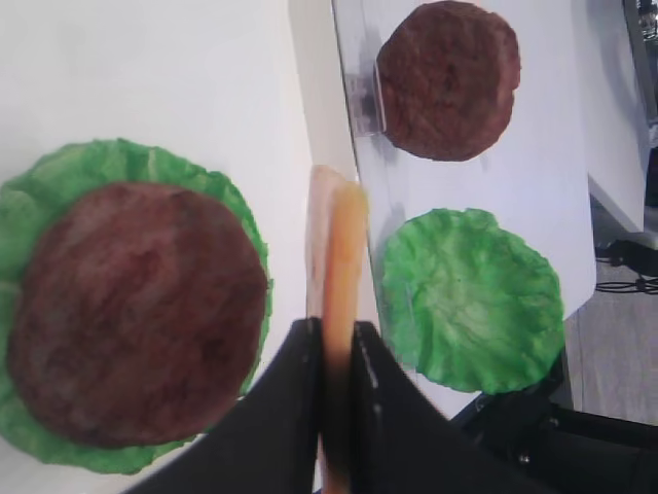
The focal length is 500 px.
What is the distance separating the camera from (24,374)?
0.490 ft

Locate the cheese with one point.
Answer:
[339,248]

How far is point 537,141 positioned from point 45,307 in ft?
1.592

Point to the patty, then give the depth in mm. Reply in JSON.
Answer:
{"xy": [135, 310], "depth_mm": 169}

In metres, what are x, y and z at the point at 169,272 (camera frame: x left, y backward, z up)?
(0.057, -0.177, -0.017)

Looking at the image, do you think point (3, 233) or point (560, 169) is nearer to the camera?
point (3, 233)

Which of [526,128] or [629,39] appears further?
[629,39]

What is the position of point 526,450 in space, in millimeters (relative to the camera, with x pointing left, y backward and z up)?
(-172, -443, -197)

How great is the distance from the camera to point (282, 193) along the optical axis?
27.0cm

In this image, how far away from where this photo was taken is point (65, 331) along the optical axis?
15.3 centimetres

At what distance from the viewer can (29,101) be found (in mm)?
187

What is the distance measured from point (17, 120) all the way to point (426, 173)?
268 millimetres

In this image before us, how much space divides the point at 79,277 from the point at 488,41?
0.224 metres

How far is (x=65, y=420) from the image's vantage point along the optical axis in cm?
15.3

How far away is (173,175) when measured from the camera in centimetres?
19.9

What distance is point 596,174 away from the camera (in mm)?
835

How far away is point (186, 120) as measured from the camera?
0.760 feet

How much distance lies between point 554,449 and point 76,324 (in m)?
0.428

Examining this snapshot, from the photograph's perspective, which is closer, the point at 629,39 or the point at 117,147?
the point at 117,147
